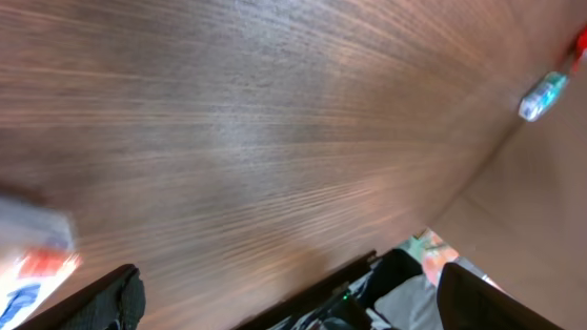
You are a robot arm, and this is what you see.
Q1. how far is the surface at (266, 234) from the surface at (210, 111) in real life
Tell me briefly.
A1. approx 5.5 inches

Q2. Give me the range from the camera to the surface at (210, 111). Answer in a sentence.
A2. It's about 5.5 inches away.

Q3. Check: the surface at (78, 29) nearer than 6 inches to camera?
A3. yes

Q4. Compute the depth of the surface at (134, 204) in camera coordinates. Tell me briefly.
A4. Approximately 5.8 inches.

